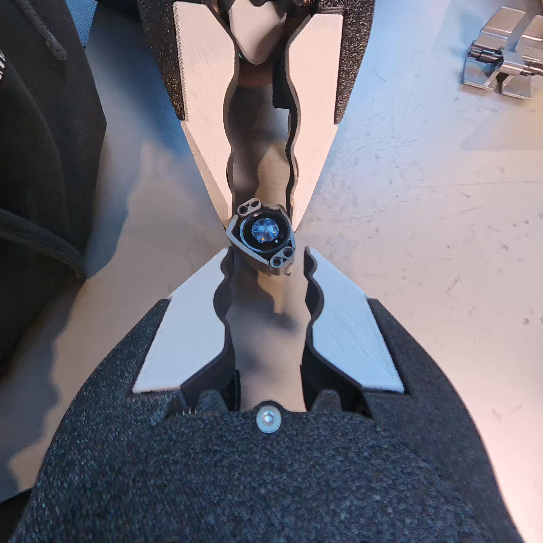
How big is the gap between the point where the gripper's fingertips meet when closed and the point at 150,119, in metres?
0.152

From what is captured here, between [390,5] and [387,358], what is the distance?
1.013 ft

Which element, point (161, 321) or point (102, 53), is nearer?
point (161, 321)

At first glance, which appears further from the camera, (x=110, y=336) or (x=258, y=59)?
(x=110, y=336)

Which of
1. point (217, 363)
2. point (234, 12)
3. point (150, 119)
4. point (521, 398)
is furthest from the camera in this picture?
point (150, 119)

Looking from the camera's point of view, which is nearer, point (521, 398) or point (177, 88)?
point (177, 88)

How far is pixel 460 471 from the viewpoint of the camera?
4.7 centimetres

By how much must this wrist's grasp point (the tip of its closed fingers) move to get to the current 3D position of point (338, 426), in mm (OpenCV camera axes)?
(15, 49, -102)

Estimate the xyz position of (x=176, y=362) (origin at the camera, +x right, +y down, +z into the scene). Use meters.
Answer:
(-0.028, 0.027, 0.068)

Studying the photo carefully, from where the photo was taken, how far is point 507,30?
18.5 cm

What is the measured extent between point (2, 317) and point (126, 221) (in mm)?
90

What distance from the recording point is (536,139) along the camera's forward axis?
0.608 ft

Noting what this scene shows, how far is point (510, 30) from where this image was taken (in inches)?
7.27

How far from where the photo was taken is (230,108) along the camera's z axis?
0.188 metres

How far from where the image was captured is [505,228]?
173 mm

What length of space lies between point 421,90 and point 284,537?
27.9 centimetres

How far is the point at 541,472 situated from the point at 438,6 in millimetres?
375

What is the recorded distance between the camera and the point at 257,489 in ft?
0.136

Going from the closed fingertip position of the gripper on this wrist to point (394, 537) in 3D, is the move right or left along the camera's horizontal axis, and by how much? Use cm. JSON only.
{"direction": "right", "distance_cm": 2.0}

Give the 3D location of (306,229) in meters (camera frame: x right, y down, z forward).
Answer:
(0.026, -0.032, 0.173)

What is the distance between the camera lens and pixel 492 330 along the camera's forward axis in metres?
0.161

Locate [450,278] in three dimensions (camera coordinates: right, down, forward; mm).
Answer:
(131, 5, 167)

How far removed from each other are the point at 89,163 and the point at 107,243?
5.7 cm

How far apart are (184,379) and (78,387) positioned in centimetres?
14.6

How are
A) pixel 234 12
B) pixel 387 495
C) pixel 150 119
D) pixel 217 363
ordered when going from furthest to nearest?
1. pixel 150 119
2. pixel 234 12
3. pixel 217 363
4. pixel 387 495

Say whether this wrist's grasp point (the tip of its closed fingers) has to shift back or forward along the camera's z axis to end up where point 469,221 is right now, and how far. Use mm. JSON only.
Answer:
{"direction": "forward", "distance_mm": 22}

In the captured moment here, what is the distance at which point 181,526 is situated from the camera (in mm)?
38
